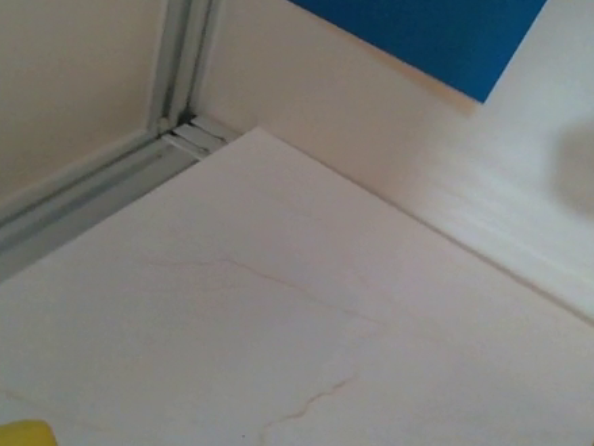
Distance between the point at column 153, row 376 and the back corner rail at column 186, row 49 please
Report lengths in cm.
33.9

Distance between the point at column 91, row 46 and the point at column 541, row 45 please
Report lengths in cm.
35.2

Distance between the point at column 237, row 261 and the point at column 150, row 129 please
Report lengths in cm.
21.8

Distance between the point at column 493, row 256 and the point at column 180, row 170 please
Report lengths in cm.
31.0

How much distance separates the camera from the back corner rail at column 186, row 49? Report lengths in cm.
52.6

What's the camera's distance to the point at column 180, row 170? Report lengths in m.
0.504

